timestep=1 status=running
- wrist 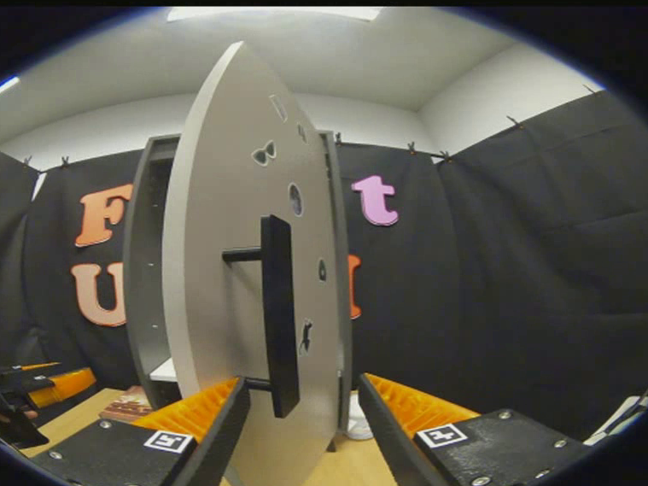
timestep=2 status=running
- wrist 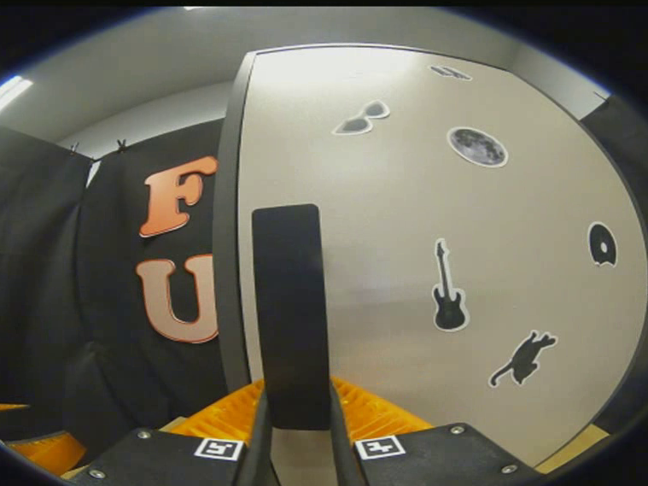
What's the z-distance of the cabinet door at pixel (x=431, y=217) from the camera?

Around 15.6 centimeters.

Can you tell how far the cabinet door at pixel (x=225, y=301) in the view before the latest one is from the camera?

Somewhere near 16.2 centimeters.

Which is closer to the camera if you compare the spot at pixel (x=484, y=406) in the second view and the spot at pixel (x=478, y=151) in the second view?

The spot at pixel (x=484, y=406) in the second view is the nearer one.

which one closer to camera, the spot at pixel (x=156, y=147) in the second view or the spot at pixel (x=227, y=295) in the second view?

That would be the spot at pixel (x=227, y=295) in the second view.

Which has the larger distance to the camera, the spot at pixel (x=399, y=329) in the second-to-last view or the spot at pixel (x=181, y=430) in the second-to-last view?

The spot at pixel (x=399, y=329) in the second-to-last view sits farther back.

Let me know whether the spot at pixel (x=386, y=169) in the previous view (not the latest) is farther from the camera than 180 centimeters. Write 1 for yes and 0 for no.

0

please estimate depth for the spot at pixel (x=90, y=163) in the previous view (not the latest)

The camera is 81.3 centimeters from the spot at pixel (x=90, y=163) in the previous view (not the latest).

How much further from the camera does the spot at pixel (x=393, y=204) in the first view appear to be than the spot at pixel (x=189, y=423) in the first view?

Roughly 110.1 centimeters.

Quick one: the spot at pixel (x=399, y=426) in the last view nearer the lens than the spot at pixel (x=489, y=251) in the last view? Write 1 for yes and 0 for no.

1

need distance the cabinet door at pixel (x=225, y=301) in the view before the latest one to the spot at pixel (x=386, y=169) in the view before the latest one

It's about 122.0 centimeters.

